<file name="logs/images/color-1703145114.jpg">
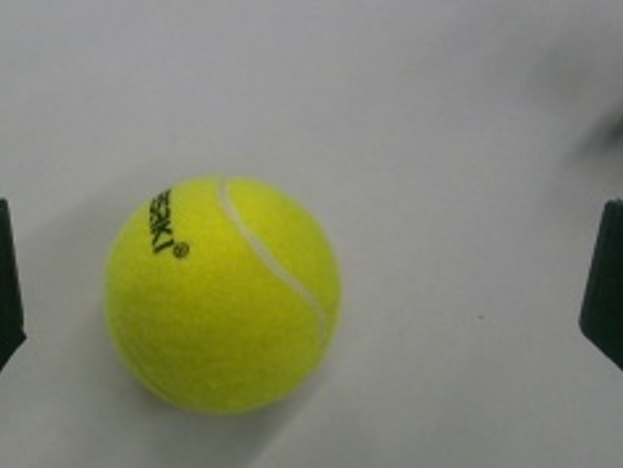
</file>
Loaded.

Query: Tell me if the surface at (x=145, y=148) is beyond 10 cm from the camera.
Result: yes
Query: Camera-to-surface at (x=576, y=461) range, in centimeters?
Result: 22.7 cm
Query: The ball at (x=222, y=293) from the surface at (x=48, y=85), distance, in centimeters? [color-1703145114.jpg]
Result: 13.2 cm
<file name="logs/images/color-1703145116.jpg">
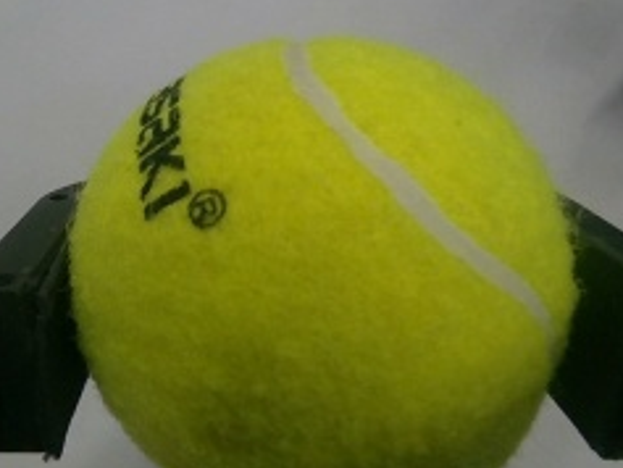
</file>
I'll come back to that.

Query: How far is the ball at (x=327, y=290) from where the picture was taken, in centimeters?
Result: 4.6 cm
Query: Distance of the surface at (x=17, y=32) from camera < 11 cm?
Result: no
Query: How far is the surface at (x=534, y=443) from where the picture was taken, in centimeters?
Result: 22.2 cm
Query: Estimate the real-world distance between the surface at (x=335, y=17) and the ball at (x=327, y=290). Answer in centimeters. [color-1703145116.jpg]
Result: 24.4 cm
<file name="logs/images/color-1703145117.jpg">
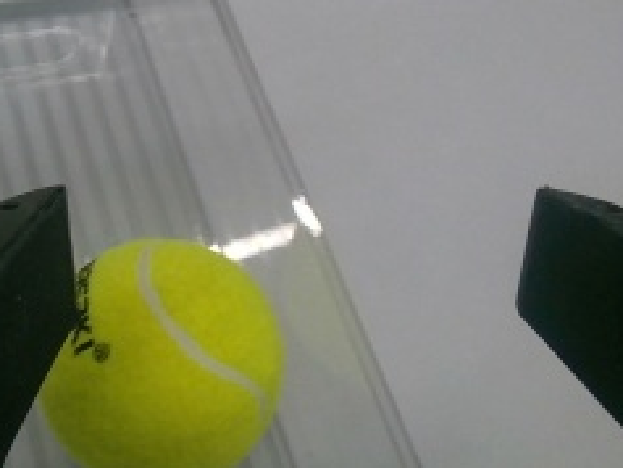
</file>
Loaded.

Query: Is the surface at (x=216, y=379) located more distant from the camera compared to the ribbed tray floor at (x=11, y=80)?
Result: no
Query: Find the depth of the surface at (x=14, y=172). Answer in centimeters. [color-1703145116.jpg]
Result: 19.3 cm
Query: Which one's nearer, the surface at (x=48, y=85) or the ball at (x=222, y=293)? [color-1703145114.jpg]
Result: the ball at (x=222, y=293)
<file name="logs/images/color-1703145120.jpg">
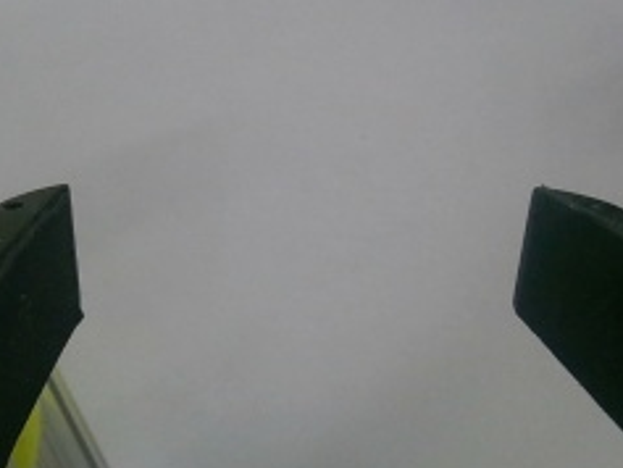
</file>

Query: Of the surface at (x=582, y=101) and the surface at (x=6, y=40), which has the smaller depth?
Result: the surface at (x=6, y=40)
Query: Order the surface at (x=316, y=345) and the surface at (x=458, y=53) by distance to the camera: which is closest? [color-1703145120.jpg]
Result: the surface at (x=316, y=345)
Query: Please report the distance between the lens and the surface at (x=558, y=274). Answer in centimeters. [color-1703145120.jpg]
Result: 9.9 cm
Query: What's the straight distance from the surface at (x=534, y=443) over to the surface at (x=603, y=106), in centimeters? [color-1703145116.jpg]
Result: 17.1 cm
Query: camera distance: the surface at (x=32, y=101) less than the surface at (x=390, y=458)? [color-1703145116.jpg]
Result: no
